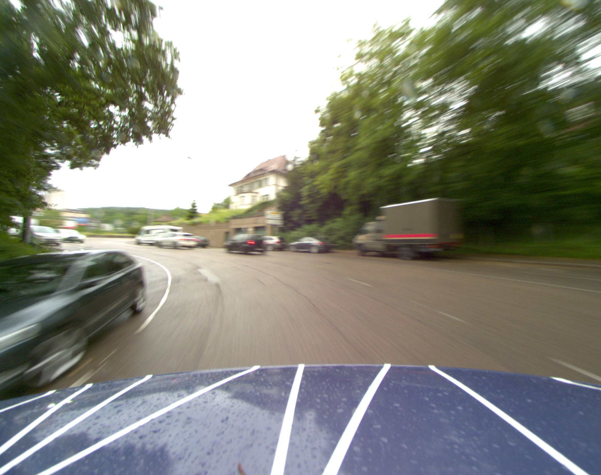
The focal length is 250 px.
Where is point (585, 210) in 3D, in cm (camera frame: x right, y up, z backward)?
(1747, 163, -1545)

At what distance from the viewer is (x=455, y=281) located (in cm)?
814

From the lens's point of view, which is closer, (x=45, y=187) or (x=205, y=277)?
(x=205, y=277)

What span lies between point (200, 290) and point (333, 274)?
4.88 m

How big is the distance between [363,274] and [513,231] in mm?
9917

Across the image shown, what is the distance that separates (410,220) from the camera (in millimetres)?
13116

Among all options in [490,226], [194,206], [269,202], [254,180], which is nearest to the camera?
[490,226]

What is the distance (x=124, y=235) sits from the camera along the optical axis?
214 ft

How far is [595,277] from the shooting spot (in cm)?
781

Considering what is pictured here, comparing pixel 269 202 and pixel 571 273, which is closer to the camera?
pixel 571 273

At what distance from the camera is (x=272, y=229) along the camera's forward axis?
30677mm

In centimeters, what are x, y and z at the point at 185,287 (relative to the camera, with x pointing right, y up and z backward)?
(-380, -165, -842)

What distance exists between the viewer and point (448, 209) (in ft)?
40.9

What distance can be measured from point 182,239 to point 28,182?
1277 cm

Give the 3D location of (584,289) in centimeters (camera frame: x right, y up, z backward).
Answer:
(718, -131, -638)

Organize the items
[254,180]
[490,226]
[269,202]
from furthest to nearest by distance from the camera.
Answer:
[254,180], [269,202], [490,226]

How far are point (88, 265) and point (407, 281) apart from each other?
8159 millimetres

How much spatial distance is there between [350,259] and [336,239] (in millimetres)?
8230

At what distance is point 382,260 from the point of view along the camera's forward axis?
1460cm

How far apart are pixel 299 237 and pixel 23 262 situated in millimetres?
20464

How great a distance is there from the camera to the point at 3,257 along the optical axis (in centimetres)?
742

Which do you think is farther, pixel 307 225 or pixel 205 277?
pixel 307 225

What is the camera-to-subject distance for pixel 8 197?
9.02 metres
